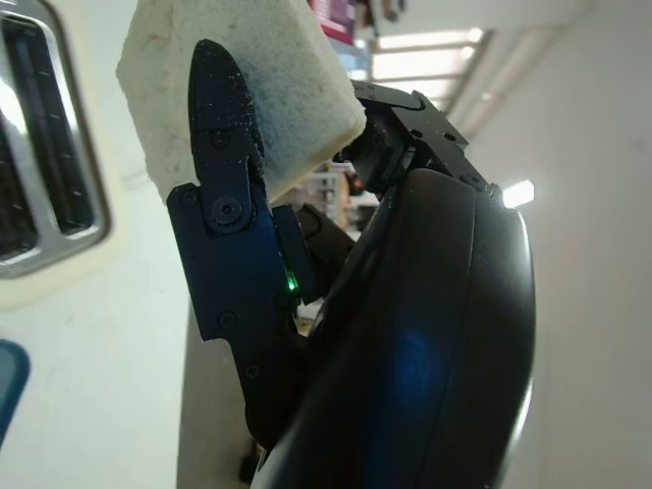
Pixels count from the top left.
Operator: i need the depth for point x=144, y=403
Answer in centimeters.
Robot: 49.2 cm
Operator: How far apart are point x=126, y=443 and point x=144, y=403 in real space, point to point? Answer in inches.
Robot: 2.2 in
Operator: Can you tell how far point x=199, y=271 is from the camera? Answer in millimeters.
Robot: 74 mm
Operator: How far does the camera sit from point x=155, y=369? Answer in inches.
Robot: 20.3 in
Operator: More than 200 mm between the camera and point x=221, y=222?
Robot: no
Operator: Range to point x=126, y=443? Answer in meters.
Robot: 0.456 m
